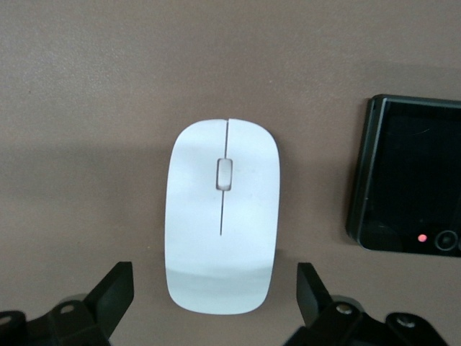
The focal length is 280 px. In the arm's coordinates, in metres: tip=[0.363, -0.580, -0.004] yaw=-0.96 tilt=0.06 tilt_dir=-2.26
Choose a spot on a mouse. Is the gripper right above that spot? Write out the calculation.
Mouse: pixel (222, 227)
Going straight down, the gripper lands at: (215, 281)
Gap right in the image ≈ 0.005 m
Gap up in the image ≈ 0.040 m
Image right, in the arm's axes = (cos(yaw), sin(yaw)) = (cos(-0.96), sin(-0.96)) = (0.574, -0.819)
Image up, in the arm's axes = (-sin(yaw), cos(yaw)) = (0.819, 0.574)
Move = gap right · image right + gap up · image up = 0.005 · (0.574, -0.819) + 0.040 · (0.819, 0.574) = (0.036, 0.019) m
Goal = tip + move = (0.363, -0.580) + (0.036, 0.019) = (0.399, -0.561) m
Distance to move = √(0.036² + 0.019²) = 0.041 m
Lined up (within 0.02 m)? 0.041 ≥ 0.02, so no
